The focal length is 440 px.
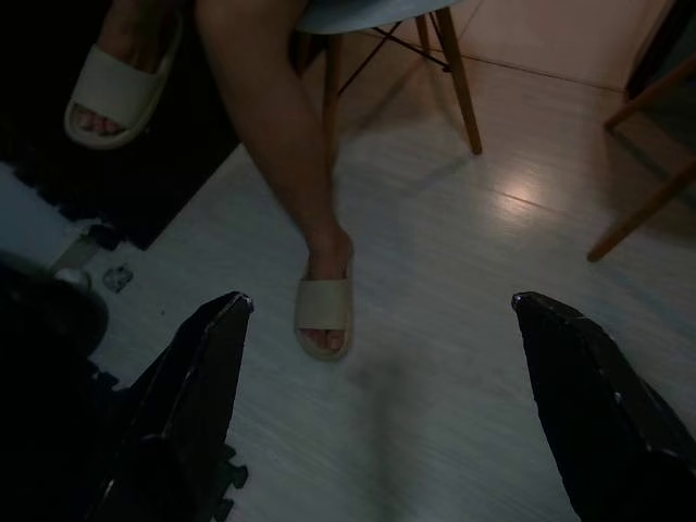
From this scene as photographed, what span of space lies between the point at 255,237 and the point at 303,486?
50.0 cm

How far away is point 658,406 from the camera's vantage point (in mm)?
74

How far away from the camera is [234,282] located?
93.0 cm

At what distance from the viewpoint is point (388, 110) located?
110.6 centimetres

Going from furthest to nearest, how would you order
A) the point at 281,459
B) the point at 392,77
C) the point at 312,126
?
1. the point at 392,77
2. the point at 281,459
3. the point at 312,126

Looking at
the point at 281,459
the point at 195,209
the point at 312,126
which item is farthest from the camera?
the point at 195,209

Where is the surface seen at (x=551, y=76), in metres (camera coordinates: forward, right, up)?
(1.105, 0.498, 0.450)

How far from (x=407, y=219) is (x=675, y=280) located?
0.52 meters

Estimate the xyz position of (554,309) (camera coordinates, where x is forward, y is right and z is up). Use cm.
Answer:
(10.1, 4.6, -1.2)

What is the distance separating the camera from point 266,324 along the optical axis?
0.88m

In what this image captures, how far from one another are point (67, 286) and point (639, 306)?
107.2cm

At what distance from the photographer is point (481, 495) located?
711 mm

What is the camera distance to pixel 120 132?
2.337ft

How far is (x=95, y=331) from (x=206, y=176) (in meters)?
0.41

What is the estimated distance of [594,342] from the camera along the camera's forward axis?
83 mm

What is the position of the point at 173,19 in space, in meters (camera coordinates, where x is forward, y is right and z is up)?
(0.681, -0.269, 0.364)

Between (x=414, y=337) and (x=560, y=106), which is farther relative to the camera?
(x=560, y=106)

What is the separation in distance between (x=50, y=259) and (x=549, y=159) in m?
1.08

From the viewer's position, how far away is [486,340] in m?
0.82

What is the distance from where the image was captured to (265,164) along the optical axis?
0.68m

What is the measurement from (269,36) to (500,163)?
0.64 meters

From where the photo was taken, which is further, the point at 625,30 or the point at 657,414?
the point at 625,30

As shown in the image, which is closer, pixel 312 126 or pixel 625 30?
pixel 312 126
